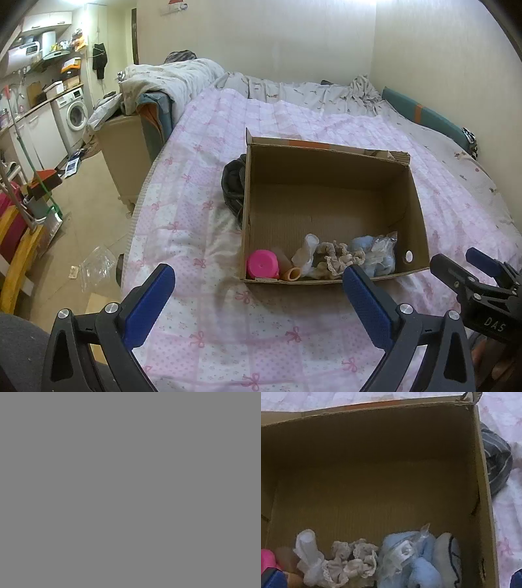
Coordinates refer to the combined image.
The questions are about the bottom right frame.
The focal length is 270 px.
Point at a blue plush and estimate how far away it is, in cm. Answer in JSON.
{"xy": [418, 576], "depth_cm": 23.0}
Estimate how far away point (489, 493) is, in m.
0.21
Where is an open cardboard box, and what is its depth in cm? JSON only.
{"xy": [359, 435], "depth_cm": 30.0}
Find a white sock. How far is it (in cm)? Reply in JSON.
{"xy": [308, 548], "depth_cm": 27.0}
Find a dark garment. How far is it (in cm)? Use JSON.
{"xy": [497, 458], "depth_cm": 34.4}
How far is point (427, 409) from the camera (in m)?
0.26
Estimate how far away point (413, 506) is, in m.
0.32
